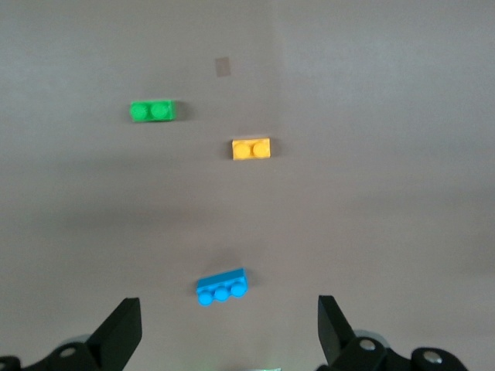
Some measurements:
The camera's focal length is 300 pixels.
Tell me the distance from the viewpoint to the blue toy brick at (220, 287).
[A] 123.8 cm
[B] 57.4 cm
[B]
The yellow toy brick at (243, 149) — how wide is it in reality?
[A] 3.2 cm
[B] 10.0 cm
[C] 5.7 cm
[A]
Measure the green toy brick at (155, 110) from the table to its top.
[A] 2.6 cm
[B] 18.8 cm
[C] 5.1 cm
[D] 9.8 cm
[C]
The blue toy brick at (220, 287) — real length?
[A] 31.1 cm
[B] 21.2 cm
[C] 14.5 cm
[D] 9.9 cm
[D]
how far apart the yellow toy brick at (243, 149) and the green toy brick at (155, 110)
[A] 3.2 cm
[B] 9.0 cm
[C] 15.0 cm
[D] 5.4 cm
[C]
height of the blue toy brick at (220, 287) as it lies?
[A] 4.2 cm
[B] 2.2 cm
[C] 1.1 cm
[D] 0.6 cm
[A]
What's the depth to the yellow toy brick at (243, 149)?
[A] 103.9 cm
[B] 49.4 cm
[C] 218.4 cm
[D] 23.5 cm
[B]
